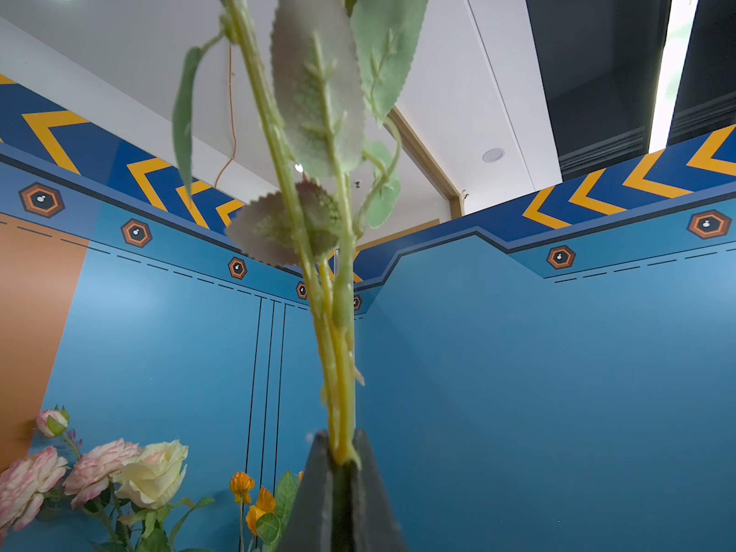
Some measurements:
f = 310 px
| deeper object, the surface at (10,186) vs the surface at (505,342) | the surface at (505,342) |
| the pink rose spray at pixel (339,382) depth estimate | 0.080m |
| the surface at (438,442) camera range | 0.679m |
| the surface at (373,381) depth (from camera) | 0.801m |
| the surface at (486,178) depth estimate | 2.480m |
| front-most of the surface at (463,523), the surface at (190,466) | the surface at (190,466) |
